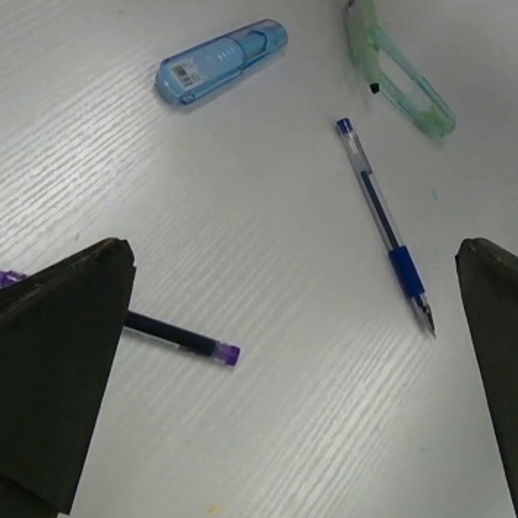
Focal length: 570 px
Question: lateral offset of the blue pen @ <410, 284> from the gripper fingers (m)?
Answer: Something like 0.060 m to the right.

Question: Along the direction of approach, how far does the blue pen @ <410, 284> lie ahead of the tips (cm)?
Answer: Close to 8.0 cm.

